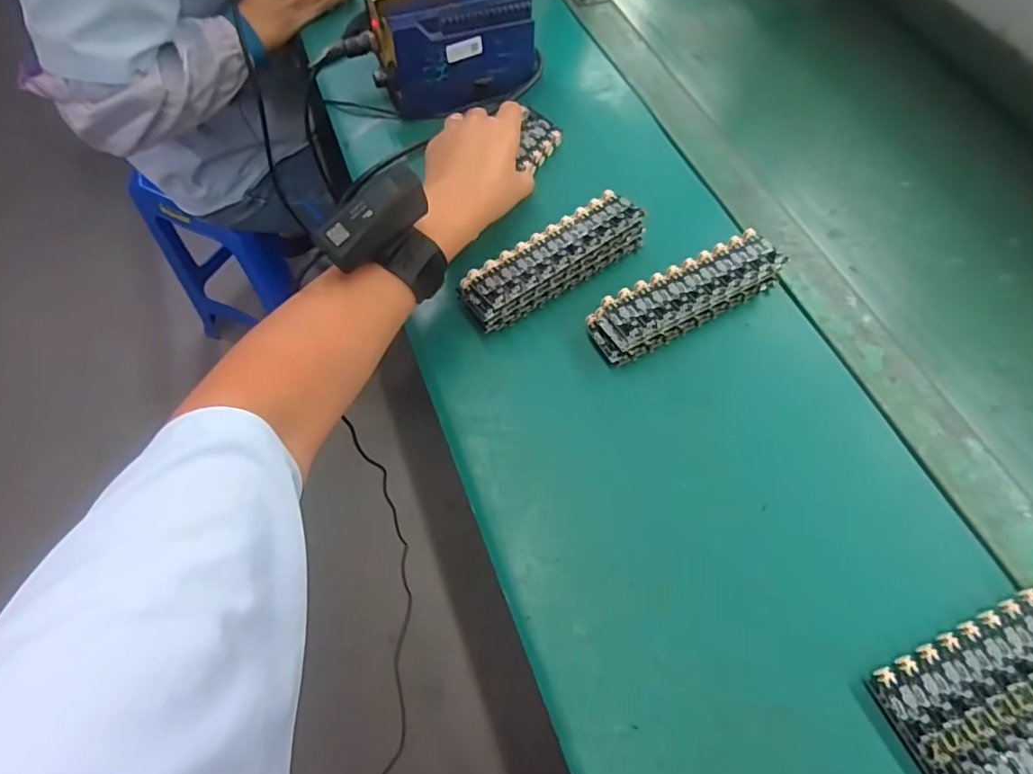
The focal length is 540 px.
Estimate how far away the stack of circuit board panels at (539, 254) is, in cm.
45.4
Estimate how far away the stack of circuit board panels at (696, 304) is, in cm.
43.9
